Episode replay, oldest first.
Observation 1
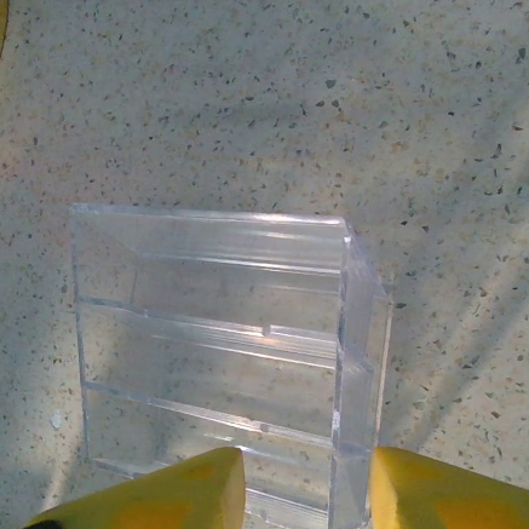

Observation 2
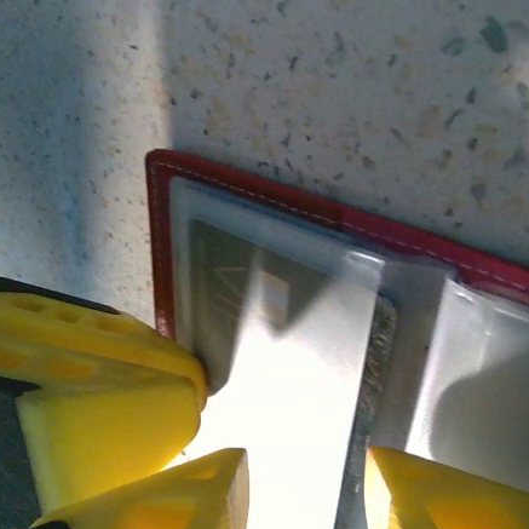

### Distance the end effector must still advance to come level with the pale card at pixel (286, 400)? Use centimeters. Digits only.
2.2

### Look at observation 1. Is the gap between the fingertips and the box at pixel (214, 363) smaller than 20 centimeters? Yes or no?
yes

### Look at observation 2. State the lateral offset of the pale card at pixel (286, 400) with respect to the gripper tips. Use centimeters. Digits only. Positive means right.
-0.5

